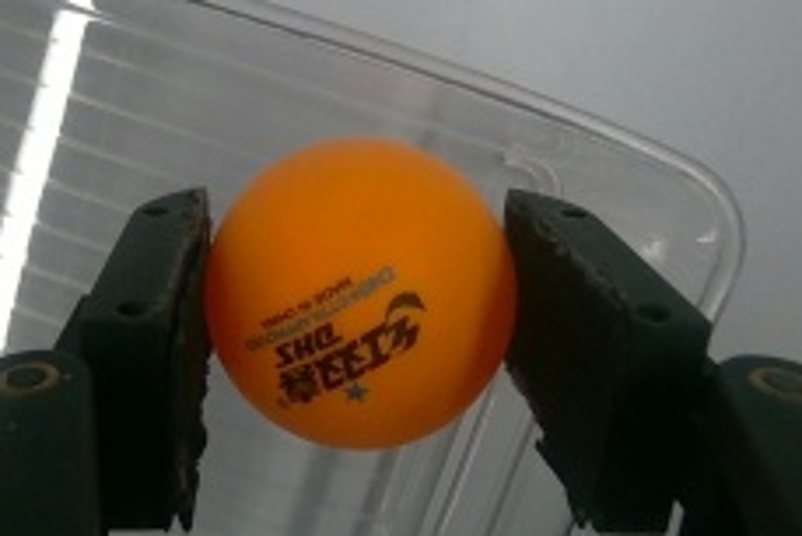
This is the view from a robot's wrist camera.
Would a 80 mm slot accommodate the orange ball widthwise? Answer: yes
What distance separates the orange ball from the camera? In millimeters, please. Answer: 75 mm
